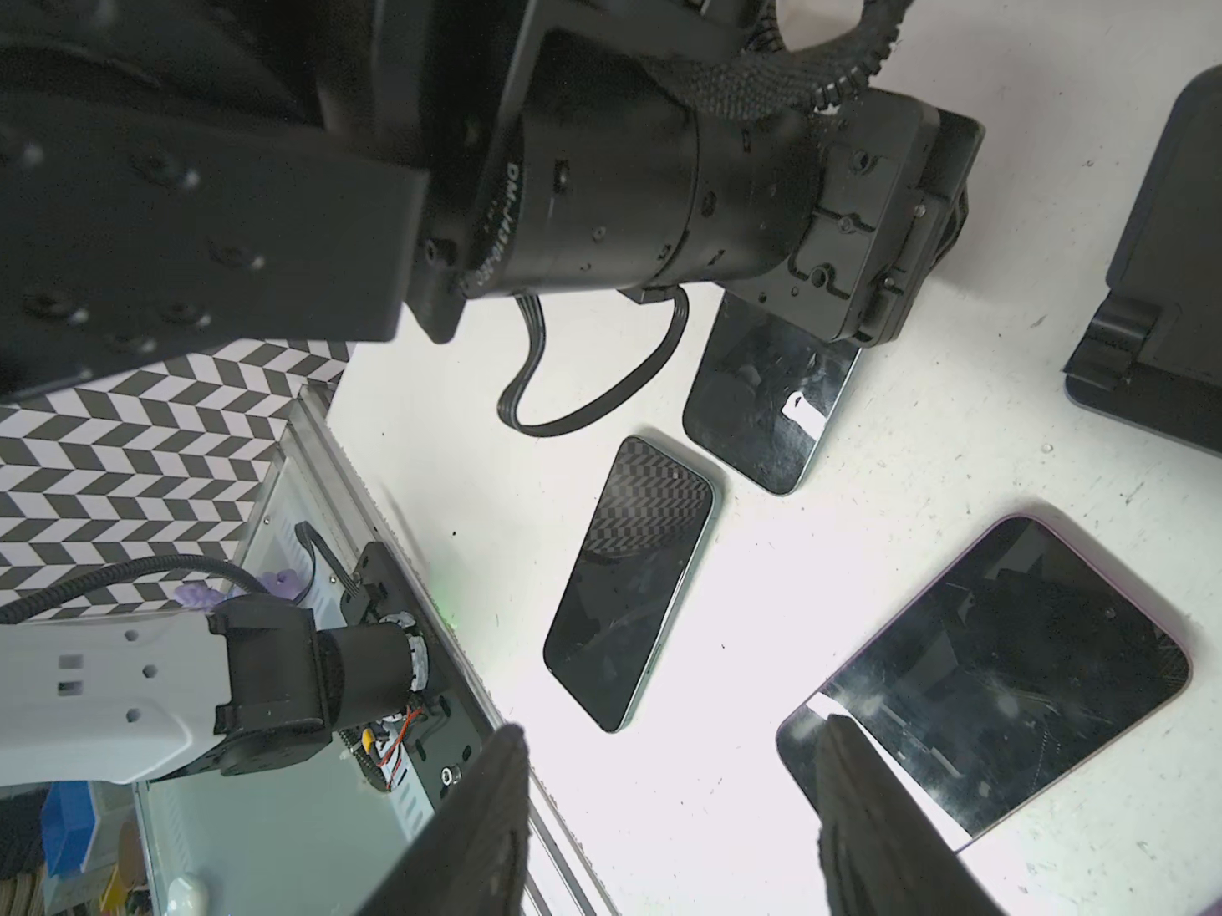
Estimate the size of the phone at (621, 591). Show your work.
Real size ≈ 14.5 cm
Edge pixels: (577, 702), (674, 459)
Size in pixels = sqrt((674 - 577)^2 + (702 - 459)^2) = 262 px
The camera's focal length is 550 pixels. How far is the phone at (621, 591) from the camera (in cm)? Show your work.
Depth = focal length * real size / size in pixels = 550 * 14.5 / 262 = 30.4 cm
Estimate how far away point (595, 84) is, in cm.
10.6
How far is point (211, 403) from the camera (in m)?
0.53
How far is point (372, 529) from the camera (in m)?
0.47
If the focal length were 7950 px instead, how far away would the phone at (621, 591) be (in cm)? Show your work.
Depth = focal length * real size / size in pixels = 7950 * 14.5 / 262 = 440.0 cm
